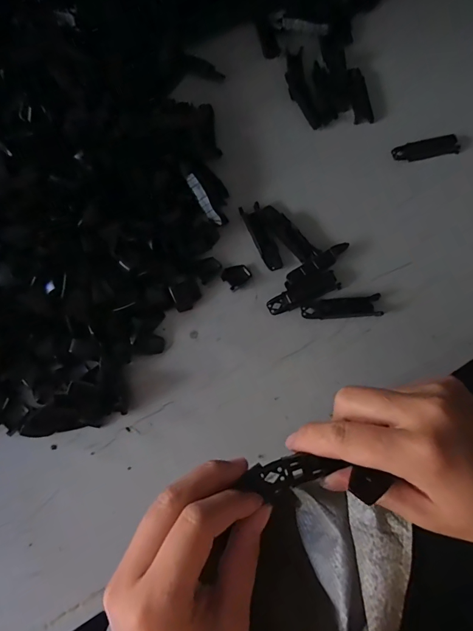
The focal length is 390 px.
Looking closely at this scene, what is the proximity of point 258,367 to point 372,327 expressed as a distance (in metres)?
0.098

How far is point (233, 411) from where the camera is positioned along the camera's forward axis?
1.004 feet

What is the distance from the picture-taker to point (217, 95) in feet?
1.296

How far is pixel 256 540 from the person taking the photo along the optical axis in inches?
7.85

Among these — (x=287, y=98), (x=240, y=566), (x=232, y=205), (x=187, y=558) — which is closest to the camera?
(x=187, y=558)

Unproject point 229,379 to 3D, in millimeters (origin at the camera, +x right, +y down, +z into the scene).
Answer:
(-6, 51, 312)

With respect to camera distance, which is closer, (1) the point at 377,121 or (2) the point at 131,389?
(2) the point at 131,389

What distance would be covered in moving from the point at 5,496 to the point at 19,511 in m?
0.016

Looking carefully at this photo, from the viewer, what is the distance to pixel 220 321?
323 millimetres

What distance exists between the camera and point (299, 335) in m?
0.317

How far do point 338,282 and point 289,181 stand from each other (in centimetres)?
11.0

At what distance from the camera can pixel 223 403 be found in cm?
30.8

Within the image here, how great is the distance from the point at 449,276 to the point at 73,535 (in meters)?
0.373

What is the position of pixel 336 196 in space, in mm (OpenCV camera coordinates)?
(93, -111, 363)

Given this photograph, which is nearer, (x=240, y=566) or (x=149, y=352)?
(x=240, y=566)

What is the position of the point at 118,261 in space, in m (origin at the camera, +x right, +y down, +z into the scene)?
(-0.092, -0.042, 0.304)

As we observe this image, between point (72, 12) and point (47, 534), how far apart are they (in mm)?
410

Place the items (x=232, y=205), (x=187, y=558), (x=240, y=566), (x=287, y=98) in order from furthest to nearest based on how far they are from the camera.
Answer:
(x=287, y=98)
(x=232, y=205)
(x=240, y=566)
(x=187, y=558)

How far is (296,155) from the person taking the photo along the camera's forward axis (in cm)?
37.1

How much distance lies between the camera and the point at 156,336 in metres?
0.318

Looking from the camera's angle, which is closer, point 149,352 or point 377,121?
point 149,352

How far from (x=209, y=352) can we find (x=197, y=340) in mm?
14

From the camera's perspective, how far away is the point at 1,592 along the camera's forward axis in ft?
0.876
